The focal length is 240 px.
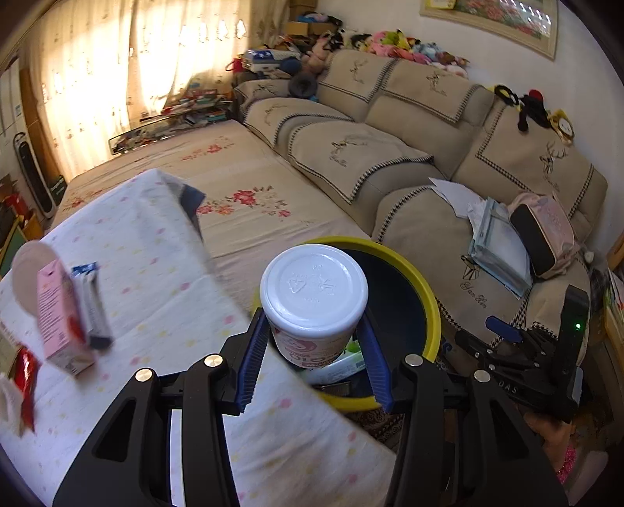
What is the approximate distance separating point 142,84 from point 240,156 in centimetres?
159.0

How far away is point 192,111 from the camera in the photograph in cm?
174.9

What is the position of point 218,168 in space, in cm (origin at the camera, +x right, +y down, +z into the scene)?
(-56.1, -54.5, 132.6)

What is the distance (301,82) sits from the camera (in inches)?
62.24

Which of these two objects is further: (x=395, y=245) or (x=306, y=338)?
(x=395, y=245)

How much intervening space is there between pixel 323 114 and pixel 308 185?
560 mm

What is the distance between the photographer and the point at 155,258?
22.9 centimetres

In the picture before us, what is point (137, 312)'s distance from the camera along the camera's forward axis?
7.34 inches

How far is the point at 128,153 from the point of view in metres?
1.547

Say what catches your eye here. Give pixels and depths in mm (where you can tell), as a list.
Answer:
- pink carton [58,312]
- red wrapper [25,380]
- white plastic cup [314,300]: 94 mm
- beige sofa [410,155]: 998 mm
- white dotted cloth [155,273]: 217 mm
- pink bag [544,231]

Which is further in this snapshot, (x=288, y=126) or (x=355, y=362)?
(x=288, y=126)

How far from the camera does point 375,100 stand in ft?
4.278

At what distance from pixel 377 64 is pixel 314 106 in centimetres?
56.3

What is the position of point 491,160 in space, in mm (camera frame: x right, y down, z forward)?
(866, -459, 832)

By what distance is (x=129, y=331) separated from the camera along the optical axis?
0.566ft

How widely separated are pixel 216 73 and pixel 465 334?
2.789m

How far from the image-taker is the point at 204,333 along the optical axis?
0.187 meters
